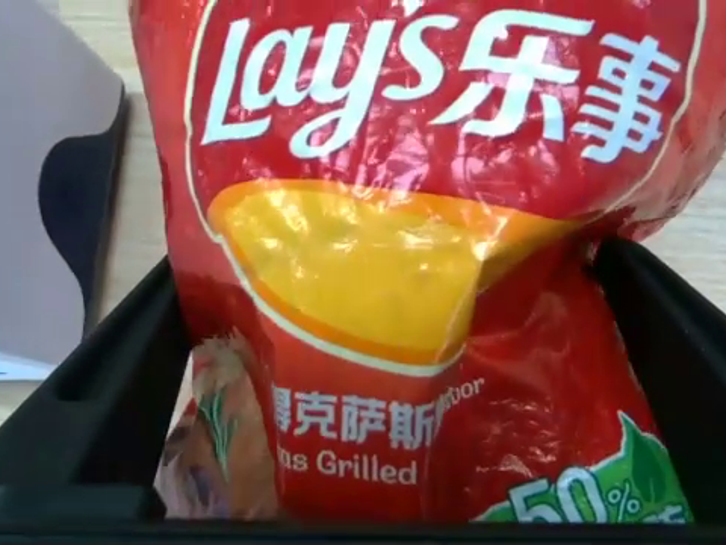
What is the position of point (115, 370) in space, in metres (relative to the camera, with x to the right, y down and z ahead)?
(-0.041, 0.016, 0.083)

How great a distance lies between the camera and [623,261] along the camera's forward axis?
0.332 feet

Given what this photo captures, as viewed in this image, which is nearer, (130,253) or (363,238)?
(363,238)

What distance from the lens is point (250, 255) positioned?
2.66 inches

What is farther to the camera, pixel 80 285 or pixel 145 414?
pixel 80 285

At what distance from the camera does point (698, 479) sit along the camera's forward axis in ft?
0.268

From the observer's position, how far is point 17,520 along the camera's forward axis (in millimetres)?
58

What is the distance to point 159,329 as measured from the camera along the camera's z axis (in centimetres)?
9.2

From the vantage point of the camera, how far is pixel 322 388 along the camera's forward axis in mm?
66

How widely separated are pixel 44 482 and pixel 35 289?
0.316 feet

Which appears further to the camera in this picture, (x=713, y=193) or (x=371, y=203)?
(x=713, y=193)

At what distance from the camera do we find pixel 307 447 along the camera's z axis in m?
0.069

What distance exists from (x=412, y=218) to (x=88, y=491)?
5.3cm

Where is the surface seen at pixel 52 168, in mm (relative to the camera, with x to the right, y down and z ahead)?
(-93, -31, 149)

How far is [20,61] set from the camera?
0.454 ft

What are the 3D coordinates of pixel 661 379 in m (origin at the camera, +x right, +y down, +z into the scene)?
(0.056, 0.020, 0.091)

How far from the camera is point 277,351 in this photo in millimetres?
67

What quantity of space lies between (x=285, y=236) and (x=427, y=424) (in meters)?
0.032

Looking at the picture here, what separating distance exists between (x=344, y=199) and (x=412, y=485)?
0.041m

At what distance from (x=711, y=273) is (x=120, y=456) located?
17.0 cm

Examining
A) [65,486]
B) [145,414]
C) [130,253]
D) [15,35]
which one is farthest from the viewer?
[130,253]

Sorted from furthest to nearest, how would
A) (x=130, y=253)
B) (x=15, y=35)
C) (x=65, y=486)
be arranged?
1. (x=130, y=253)
2. (x=15, y=35)
3. (x=65, y=486)
